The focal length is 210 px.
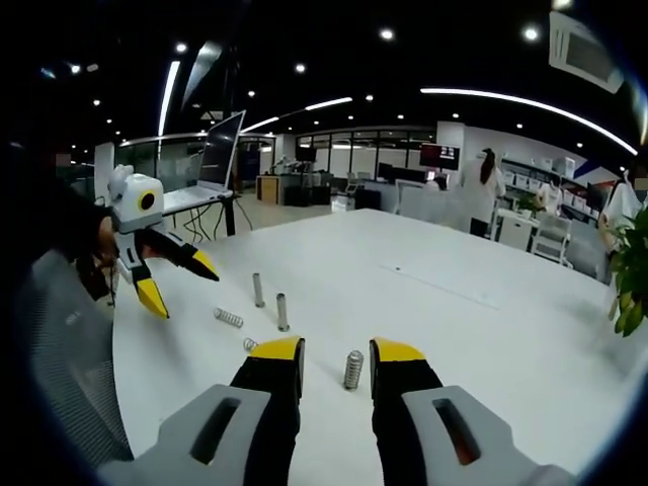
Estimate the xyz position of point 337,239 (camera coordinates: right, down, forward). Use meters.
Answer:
(0.015, -0.026, 0.680)

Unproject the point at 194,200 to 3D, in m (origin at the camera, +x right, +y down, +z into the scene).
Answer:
(-0.374, -0.127, 0.486)

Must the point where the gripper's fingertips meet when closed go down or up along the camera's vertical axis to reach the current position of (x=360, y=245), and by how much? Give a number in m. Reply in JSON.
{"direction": "up", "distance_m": 0.068}

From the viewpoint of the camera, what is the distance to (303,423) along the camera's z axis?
6.14 inches

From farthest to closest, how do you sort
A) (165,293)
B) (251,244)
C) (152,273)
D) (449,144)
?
(449,144) > (251,244) > (152,273) > (165,293)

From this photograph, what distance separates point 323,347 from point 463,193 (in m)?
2.371

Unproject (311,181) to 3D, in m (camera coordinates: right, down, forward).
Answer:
(-0.555, -1.703, 5.350)

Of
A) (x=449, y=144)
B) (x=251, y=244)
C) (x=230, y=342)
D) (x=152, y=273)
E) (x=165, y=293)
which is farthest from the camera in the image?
(x=449, y=144)

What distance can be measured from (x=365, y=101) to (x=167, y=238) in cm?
519.2

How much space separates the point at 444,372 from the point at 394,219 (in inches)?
34.35

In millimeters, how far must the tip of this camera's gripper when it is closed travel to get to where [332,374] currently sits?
129

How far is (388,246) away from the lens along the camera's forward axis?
64.1cm

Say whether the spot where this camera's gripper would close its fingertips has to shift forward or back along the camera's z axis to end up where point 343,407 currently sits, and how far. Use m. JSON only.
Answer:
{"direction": "forward", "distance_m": 0.052}

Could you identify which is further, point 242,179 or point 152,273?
point 242,179

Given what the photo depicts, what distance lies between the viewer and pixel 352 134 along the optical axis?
538.6 cm

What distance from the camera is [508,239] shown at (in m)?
1.971

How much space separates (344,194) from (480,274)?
5576mm

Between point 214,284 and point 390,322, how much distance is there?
337mm

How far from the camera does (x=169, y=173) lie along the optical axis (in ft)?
14.420

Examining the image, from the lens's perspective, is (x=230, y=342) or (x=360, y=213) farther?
(x=360, y=213)

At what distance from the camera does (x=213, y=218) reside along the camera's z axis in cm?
366.9

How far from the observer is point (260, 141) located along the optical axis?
5.270 metres

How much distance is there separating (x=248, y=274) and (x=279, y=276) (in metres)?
0.069

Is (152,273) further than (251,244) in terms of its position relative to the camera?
No

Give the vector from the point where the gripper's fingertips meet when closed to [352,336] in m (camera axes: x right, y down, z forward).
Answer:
(0.024, 0.064, 0.159)

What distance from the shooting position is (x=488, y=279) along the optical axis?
446 mm

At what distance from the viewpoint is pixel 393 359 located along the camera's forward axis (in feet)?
0.266
